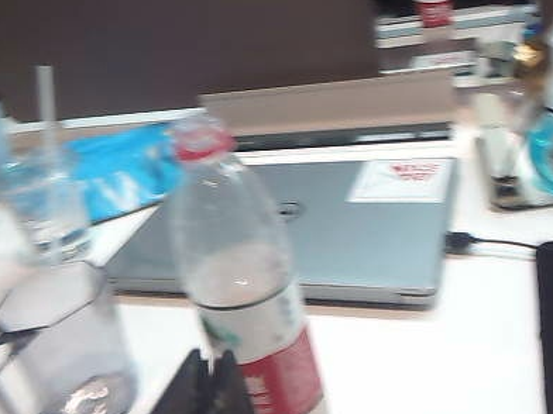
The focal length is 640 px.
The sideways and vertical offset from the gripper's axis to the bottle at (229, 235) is 21 millimetres to the left and 160 millimetres down.
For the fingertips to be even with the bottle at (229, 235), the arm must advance 214 millimetres.
